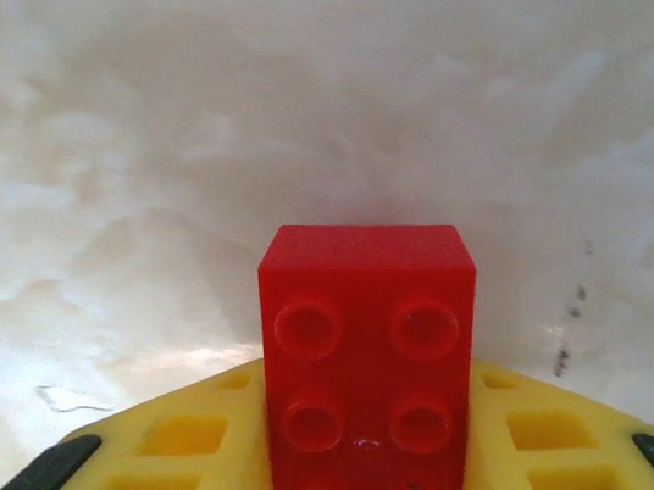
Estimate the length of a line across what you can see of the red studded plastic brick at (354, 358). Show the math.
Real span ≈ 3.2 cm
Edges: (265, 358), (470, 358)
Span in the image = 470 - 265 = 205 px
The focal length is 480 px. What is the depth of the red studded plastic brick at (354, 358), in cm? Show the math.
Distance from the camera = focal length · real span / span in the image = 480 · 3.2 / 205 = 7.5 cm
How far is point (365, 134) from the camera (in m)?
0.093
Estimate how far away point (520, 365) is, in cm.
10.2
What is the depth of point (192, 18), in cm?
9.0
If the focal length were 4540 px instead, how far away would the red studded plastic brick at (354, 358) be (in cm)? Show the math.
Distance from the camera = focal length · real span / span in the image = 4540 · 3.2 / 205 = 70.9 cm
